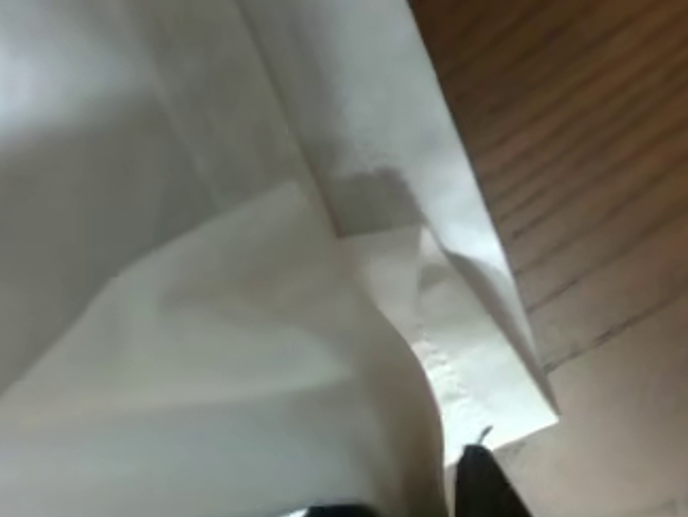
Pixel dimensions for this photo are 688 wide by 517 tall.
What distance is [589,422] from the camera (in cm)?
16.2

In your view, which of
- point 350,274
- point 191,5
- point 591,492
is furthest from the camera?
point 591,492

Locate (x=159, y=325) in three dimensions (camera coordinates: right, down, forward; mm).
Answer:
(-37, 14, 146)

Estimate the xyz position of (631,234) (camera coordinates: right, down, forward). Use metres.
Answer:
(0.062, -0.005, 0.142)

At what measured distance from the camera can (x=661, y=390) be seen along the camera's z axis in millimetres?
159

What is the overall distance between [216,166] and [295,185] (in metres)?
0.015

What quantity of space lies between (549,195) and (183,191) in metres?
0.073

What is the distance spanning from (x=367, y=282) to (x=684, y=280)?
72mm

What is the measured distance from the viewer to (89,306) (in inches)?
5.82

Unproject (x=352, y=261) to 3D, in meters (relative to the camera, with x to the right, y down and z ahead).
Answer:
(0.002, 0.001, 0.142)

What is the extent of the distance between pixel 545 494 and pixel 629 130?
0.094 meters

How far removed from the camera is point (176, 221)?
140 millimetres

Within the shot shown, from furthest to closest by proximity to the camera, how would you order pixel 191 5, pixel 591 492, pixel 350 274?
pixel 591 492 → pixel 350 274 → pixel 191 5

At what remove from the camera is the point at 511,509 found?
73 mm

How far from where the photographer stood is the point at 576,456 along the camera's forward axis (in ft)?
0.545

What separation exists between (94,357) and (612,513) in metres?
0.134

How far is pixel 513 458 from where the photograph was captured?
0.166 meters

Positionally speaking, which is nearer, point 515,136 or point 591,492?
point 515,136

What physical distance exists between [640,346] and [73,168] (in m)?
0.127

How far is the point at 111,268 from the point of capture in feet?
0.476

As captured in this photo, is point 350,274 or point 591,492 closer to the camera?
point 350,274

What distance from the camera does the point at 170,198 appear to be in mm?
139
